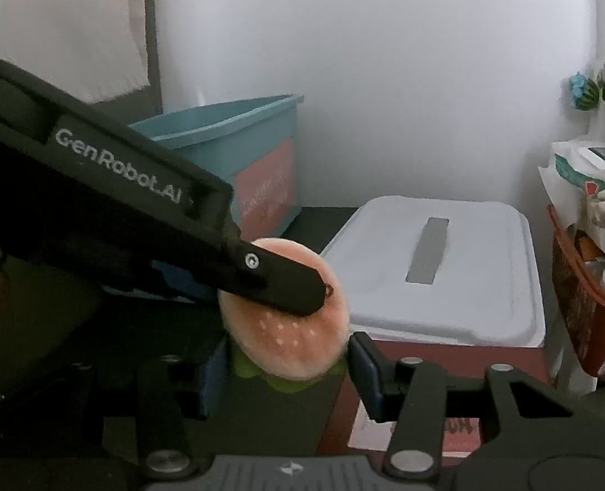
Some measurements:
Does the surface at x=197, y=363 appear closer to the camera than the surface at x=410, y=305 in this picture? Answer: Yes
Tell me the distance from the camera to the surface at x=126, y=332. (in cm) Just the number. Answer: 33
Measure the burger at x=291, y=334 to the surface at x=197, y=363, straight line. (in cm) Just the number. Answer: 4
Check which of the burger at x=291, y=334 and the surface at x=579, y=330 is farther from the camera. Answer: surface at x=579, y=330
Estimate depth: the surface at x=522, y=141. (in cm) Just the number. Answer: 45
